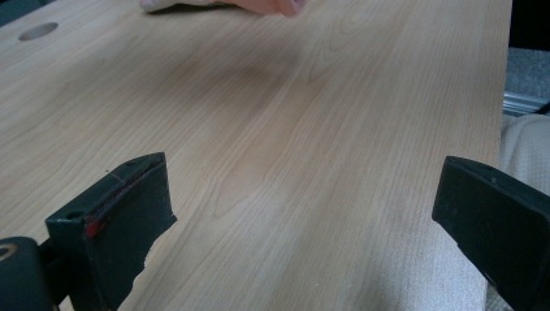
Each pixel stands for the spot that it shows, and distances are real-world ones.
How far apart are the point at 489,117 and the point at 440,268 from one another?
10.8 cm

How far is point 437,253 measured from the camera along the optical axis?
0.411 feet

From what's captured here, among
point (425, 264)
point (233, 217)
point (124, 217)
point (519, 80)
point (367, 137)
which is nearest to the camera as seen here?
point (124, 217)

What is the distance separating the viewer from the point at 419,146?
0.17 meters

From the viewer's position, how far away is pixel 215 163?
17.8 cm

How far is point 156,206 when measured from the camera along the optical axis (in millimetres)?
82

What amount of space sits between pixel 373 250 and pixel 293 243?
38 mm

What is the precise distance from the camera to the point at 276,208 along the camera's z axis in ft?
0.49

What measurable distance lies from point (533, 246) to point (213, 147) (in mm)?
161

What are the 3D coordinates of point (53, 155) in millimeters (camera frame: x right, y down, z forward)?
(-162, 0, 204)

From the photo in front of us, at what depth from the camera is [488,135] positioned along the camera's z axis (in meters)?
0.16

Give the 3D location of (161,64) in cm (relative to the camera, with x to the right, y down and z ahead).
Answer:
(-10.9, -8.7, 26.9)

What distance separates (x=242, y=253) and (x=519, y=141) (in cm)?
18.7

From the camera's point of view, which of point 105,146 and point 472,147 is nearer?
point 472,147

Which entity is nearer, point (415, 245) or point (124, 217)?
point (124, 217)

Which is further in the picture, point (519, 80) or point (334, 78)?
point (519, 80)

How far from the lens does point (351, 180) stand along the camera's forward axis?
15.7cm

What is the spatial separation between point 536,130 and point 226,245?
212 mm

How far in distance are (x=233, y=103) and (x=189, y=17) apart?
181mm

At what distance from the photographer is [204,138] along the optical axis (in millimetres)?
194

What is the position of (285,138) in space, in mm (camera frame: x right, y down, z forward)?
(7, -11, 184)

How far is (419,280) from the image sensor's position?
119 mm

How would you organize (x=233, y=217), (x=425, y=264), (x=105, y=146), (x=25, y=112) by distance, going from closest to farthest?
(x=425, y=264)
(x=233, y=217)
(x=105, y=146)
(x=25, y=112)
